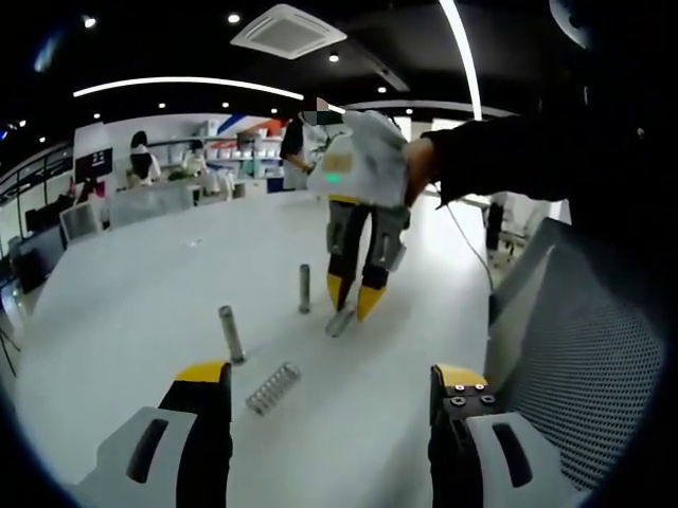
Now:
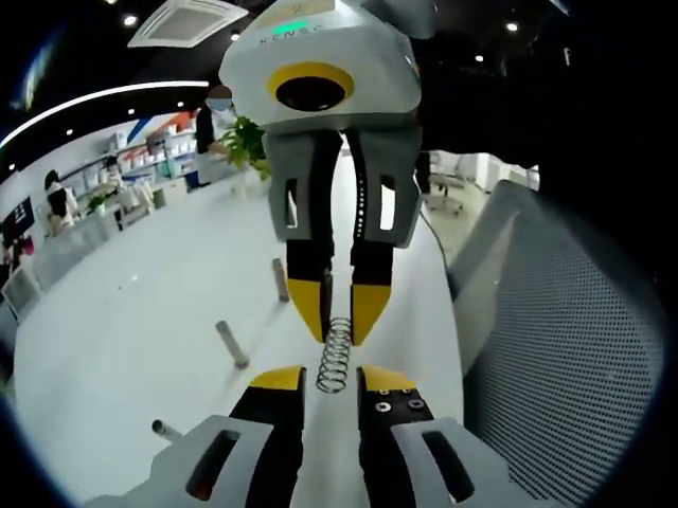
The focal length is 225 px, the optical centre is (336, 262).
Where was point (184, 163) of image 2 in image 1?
[268, 167]
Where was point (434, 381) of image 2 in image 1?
[461, 364]
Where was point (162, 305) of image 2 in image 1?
[241, 261]
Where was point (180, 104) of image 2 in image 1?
[274, 110]
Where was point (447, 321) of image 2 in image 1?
[482, 327]
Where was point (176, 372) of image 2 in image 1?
[242, 305]
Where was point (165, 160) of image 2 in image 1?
[252, 159]
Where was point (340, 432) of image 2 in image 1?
[373, 377]
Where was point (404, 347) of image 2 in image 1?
[442, 334]
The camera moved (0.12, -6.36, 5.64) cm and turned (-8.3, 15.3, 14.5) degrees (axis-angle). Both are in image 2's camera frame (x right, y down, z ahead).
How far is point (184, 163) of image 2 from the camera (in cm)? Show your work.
Match in image 1: (268, 167)
Lens distortion: too large to triangulate
Estimated depth ≈ 323.6 cm
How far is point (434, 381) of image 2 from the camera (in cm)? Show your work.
Match in image 1: (461, 364)
Lens distortion: too large to triangulate
Estimated depth ≈ 17.1 cm
